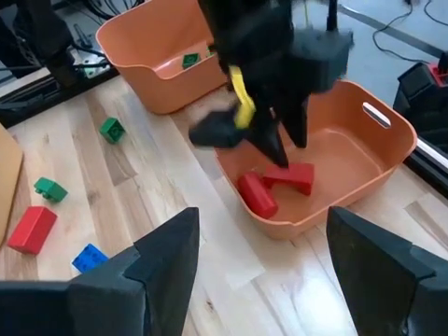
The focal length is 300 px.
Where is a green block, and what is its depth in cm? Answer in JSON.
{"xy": [47, 187], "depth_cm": 45.2}
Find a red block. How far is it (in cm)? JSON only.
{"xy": [33, 230], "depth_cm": 41.4}
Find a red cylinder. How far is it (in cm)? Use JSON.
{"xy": [257, 195], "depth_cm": 37.5}
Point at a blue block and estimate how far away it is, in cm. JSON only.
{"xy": [91, 258], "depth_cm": 37.9}
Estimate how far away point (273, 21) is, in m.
0.249
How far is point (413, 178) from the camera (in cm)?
37.8
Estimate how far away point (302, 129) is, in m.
0.332
